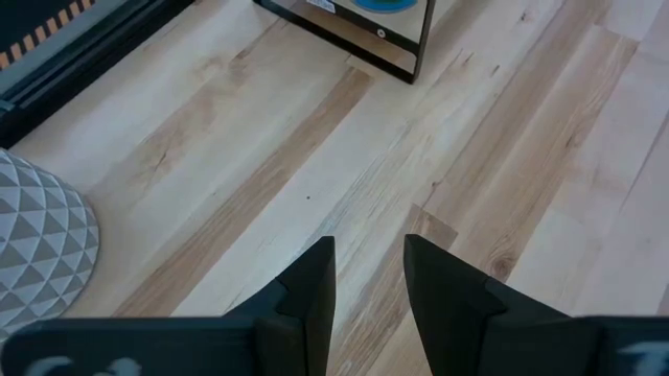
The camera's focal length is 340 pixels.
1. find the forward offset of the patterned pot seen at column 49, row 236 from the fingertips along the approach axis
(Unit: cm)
9.5 centimetres
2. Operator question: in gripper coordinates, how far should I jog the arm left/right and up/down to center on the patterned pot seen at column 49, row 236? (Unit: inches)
left by 7.7 inches / down by 1.8 inches
